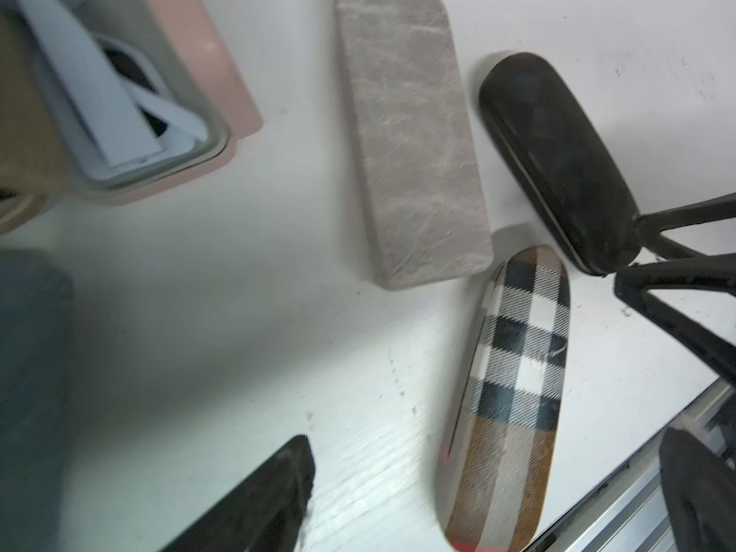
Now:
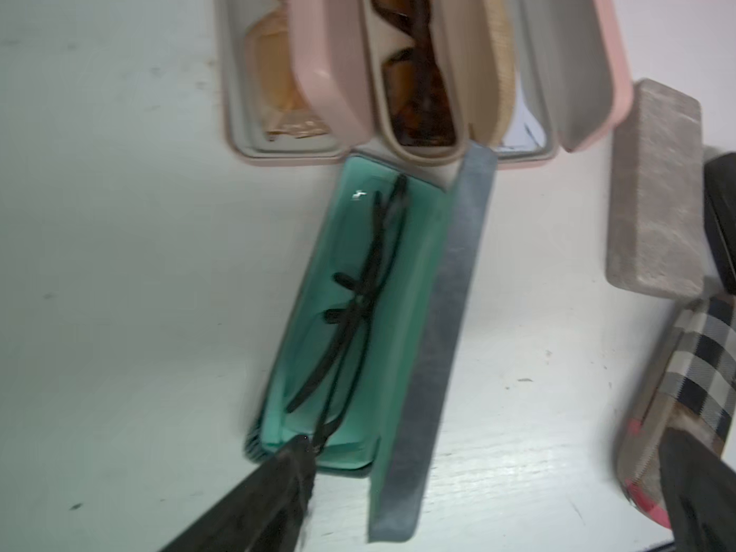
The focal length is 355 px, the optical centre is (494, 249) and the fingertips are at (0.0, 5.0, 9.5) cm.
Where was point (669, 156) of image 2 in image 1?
[404, 94]
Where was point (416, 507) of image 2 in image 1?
out of view
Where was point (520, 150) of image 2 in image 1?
[164, 159]
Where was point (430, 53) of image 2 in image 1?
out of view
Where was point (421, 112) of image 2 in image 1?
out of view
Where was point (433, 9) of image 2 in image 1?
out of view
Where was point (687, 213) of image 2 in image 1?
[449, 165]
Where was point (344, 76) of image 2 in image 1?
out of view
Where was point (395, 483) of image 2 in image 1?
out of view
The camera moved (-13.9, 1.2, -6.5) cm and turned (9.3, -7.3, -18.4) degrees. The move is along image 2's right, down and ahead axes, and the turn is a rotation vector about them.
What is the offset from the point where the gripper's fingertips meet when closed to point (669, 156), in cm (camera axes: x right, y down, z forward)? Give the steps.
In image 1: (404, 94)
Lens distortion: small
With the camera's turn undone = (404, 94) rotated by (-9.3, 7.3, 18.4) degrees = (494, 148)
Shift in x = 494 - 669 = -175 px
Pixels from centre = 494 - 494 = 0 px
Depth = (focal length * move right - pixels from centre * move ahead) / shift = (355 * (-13.9) - 0 * (-6.5)) / (-175) = (-4934.5 - 0) / (-175) = -4934.5 / (-175) = 28.2 cm
Right of the camera: about 13.9 cm
Down from the camera: about -6.9 cm
From the fingertips = (right, down, depth) - fingertips = (13.9, -6.9, 28.2) - (0.0, 5.0, 9.5) = (13.9, -11.9, 18.7) cm
Between the fingers? no
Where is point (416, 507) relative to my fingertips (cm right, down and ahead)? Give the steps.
In image 1: out of view, so can't triangulate
Depth by eye: about 12.8 cm
Right of the camera: about -2.8 cm
Down from the camera: about 8.7 cm
From the fingertips = (right, down, depth) - fingertips = (-2.8, 8.7, 12.8) - (0.0, 5.0, 9.5) = (-2.8, 3.7, 3.3) cm
Between the fingers? no
